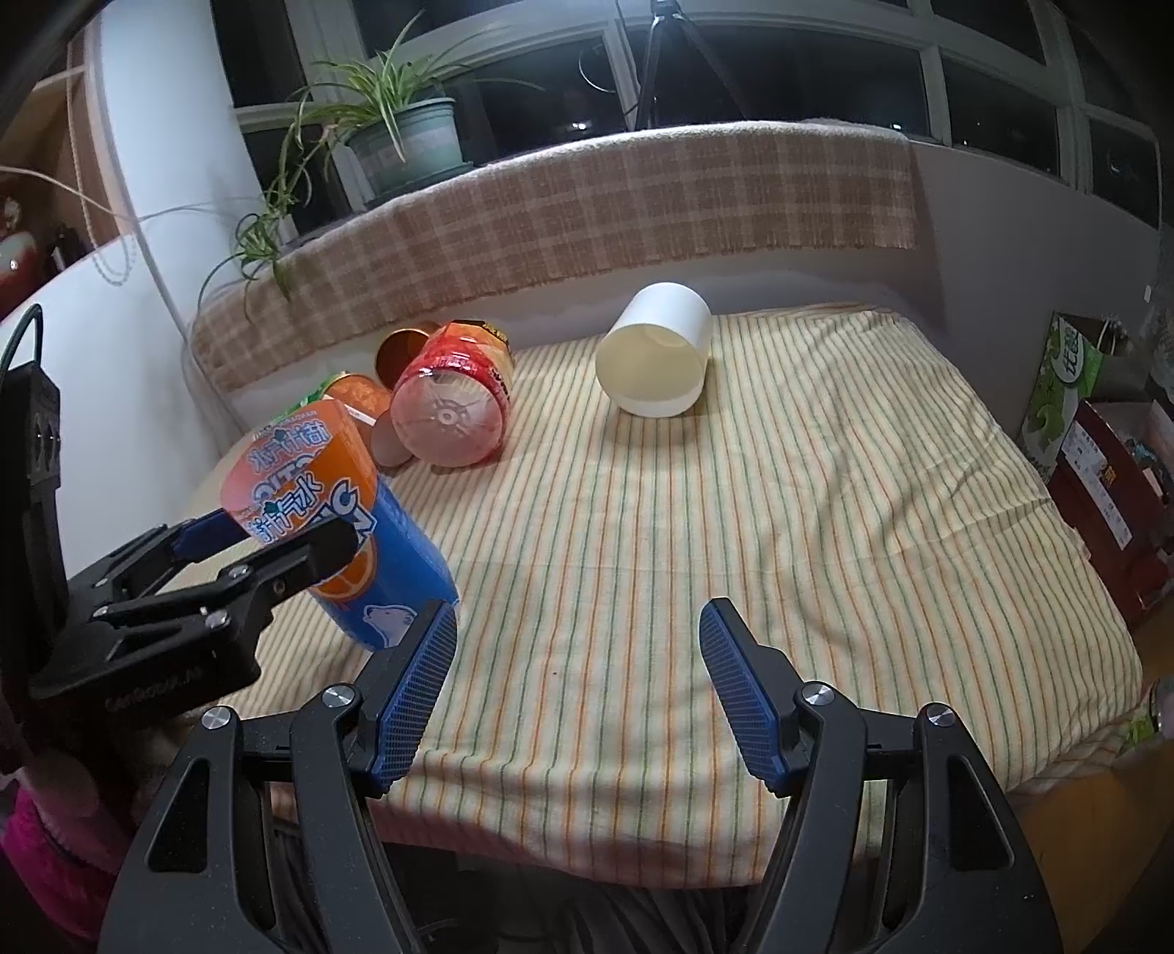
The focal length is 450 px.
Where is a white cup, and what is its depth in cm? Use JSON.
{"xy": [653, 361], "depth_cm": 27.7}
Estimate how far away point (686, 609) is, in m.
0.198
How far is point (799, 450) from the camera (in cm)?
24.8
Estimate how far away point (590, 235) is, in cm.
37.3
